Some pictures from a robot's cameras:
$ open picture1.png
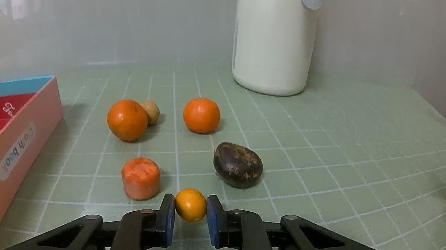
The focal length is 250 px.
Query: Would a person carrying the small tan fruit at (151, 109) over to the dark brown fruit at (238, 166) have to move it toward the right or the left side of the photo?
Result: right
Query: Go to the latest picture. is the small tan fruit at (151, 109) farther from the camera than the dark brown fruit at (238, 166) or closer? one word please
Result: farther
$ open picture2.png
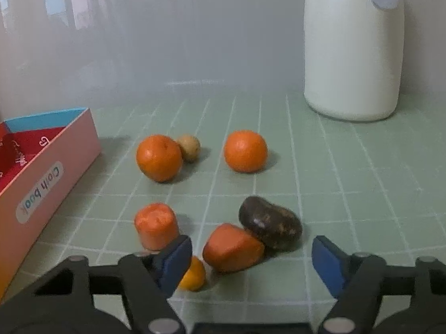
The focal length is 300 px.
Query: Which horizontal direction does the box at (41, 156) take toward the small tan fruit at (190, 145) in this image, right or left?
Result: right
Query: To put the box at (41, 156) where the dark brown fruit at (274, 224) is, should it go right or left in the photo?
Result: right
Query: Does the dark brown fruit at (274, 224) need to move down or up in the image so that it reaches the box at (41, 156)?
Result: up
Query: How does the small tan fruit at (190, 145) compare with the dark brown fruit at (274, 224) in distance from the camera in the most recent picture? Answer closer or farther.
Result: farther
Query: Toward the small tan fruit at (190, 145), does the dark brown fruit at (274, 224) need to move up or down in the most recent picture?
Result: up
